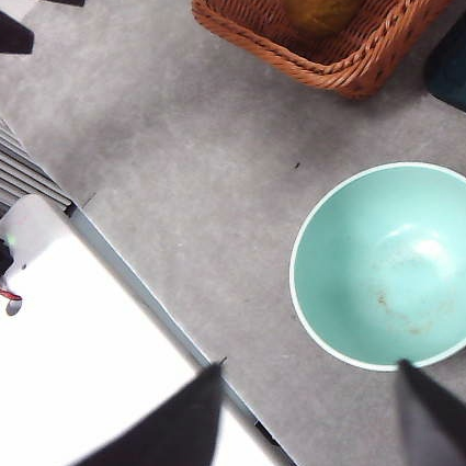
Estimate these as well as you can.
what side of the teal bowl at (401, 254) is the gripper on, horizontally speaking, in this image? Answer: left
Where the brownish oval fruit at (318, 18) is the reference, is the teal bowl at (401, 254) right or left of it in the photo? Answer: right
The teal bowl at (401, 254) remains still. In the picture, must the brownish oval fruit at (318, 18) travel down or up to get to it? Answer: down
